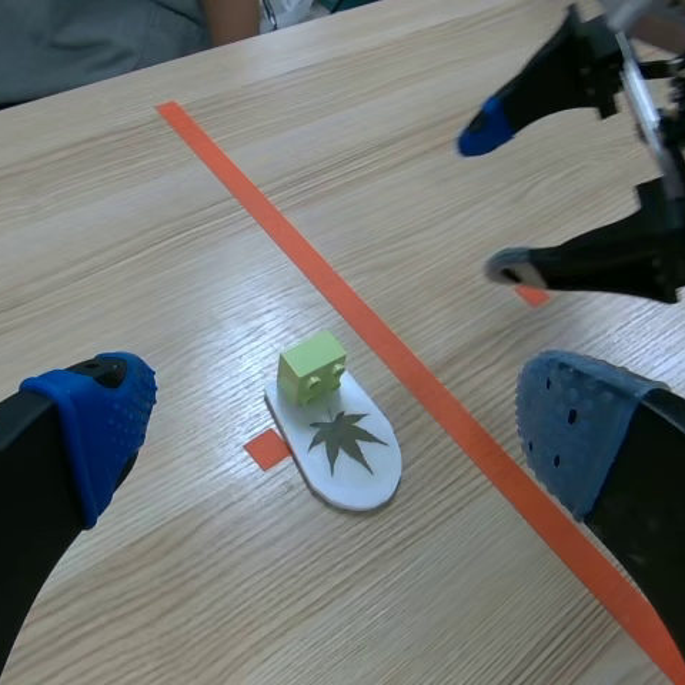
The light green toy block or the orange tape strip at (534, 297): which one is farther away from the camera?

The orange tape strip

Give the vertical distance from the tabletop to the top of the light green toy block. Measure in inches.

~1.5 in

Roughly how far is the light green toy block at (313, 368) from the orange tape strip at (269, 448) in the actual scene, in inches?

~2.1 in

